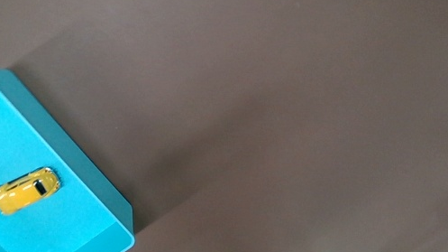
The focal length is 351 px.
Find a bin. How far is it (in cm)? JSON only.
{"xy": [101, 180], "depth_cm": 54.7}
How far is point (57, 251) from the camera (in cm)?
60.9
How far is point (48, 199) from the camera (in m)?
0.58
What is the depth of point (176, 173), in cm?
58.9
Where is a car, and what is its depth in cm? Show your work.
Location: (24, 189)
Edges: (20, 177), (32, 203)
Apparent size = √((32 - 20)² + (203 - 177)²) = 29 px
Real size ≈ 4.5 cm
Distance = focal length · real size / apparent size = 351 · 4.5 / 29 = 54.5 cm
